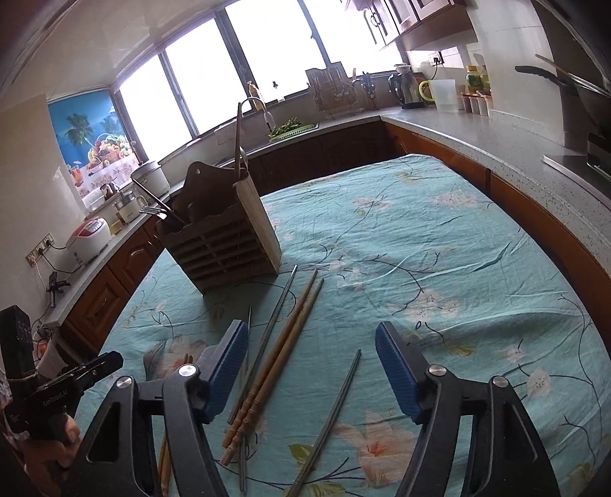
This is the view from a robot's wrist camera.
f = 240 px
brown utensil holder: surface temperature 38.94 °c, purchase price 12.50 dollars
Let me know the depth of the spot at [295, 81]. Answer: 147.3 cm
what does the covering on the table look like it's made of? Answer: fabric
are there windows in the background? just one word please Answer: yes
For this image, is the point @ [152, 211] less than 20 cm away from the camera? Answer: no
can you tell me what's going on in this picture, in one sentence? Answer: a gripper with dark fingers is over a table with a light blue floral cloth, where several chopsticks lie near a brown slatted holder, in a kitchen with counters and windows behind.
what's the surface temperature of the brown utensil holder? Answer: 38.94 °c
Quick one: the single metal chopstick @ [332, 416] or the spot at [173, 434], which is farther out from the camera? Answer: the single metal chopstick @ [332, 416]
